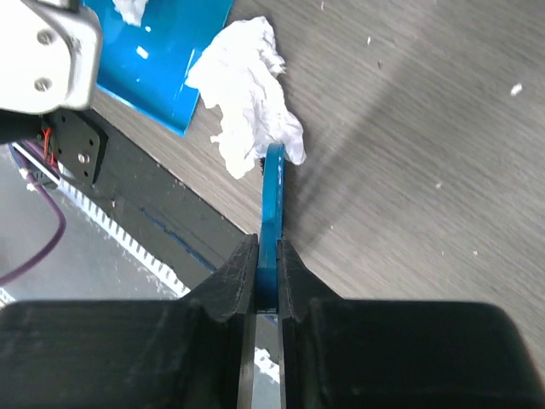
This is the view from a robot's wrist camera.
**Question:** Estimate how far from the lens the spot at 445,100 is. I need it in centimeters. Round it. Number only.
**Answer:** 18

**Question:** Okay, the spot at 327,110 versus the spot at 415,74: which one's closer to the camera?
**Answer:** spot at 415,74

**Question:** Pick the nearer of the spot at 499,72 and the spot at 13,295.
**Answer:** spot at 499,72

